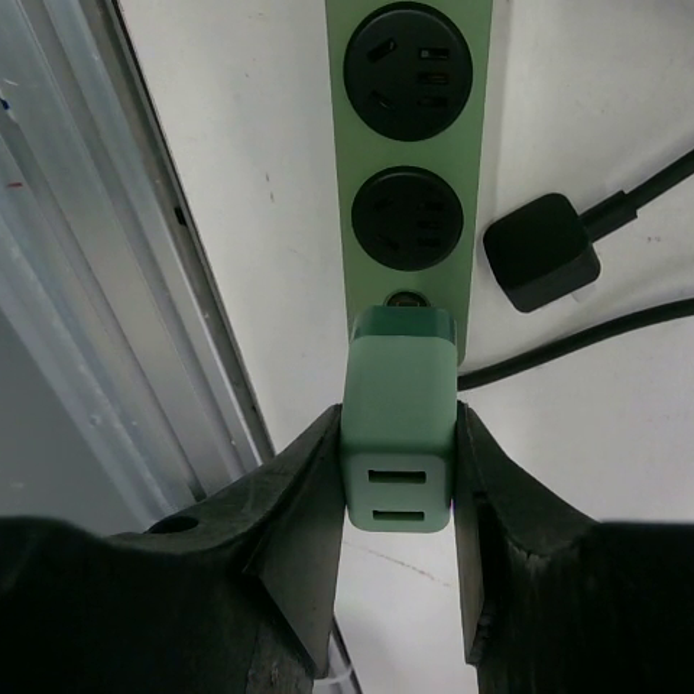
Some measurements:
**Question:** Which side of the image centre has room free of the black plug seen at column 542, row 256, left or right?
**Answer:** left

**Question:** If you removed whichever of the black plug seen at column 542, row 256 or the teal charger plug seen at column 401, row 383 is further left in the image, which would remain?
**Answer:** the black plug

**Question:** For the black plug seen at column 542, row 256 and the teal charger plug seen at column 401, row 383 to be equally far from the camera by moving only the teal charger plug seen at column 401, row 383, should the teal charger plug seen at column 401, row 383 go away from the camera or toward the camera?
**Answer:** away from the camera

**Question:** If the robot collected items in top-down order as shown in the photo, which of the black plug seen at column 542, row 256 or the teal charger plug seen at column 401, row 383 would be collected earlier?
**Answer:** the black plug

